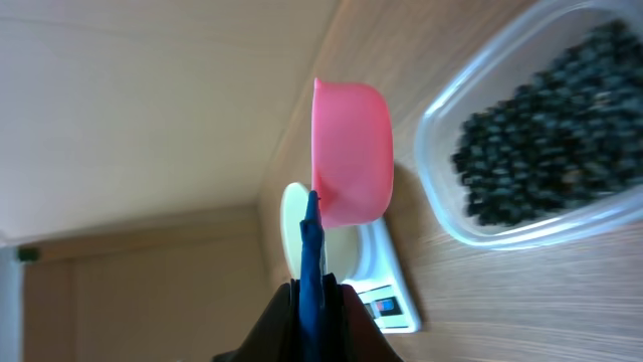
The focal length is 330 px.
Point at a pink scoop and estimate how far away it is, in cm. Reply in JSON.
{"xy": [352, 119], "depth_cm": 14.0}
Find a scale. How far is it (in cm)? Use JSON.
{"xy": [363, 264], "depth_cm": 44.7}
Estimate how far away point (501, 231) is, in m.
0.226
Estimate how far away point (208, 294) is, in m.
1.121
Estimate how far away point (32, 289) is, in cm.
98.9
